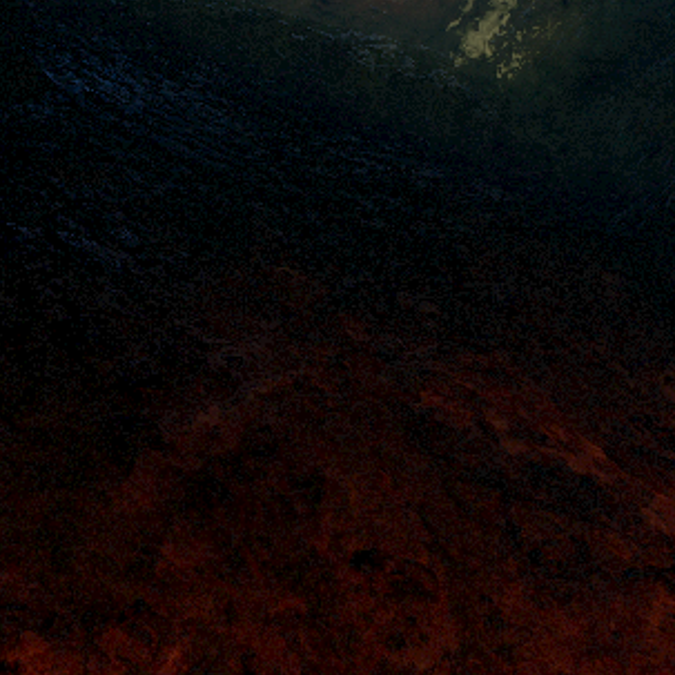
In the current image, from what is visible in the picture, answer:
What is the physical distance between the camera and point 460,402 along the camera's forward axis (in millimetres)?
2391

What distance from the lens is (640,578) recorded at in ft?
6.59

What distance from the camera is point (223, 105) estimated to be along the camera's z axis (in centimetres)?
397

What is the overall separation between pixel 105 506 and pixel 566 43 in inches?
216

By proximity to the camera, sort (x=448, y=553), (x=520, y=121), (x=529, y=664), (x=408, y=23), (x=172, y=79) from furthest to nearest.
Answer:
(x=408, y=23), (x=520, y=121), (x=172, y=79), (x=448, y=553), (x=529, y=664)

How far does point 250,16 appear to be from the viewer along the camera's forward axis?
5133mm

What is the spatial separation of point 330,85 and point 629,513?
3503 millimetres

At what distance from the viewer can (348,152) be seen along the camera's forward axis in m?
3.99

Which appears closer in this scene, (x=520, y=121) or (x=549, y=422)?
(x=549, y=422)

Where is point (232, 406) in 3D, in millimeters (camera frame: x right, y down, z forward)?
(-301, 185, 1976)

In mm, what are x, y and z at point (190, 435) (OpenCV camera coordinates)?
(-383, 245, 1802)

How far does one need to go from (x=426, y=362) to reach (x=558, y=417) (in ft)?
1.47

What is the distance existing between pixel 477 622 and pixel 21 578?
992 mm

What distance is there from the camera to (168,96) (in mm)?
3761

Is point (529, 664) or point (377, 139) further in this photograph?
point (377, 139)

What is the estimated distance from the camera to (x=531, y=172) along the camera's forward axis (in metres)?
4.96

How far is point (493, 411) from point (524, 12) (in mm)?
5042

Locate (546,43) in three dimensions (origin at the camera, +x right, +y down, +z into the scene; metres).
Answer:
(1.60, -2.35, 5.86)

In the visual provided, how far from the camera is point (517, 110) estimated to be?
18.0 ft

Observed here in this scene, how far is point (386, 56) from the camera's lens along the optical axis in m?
5.33

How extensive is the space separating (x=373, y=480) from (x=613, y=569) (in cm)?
62

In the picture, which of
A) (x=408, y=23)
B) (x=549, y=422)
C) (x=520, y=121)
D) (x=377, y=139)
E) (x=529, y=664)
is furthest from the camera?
(x=408, y=23)

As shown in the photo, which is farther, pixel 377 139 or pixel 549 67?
pixel 549 67
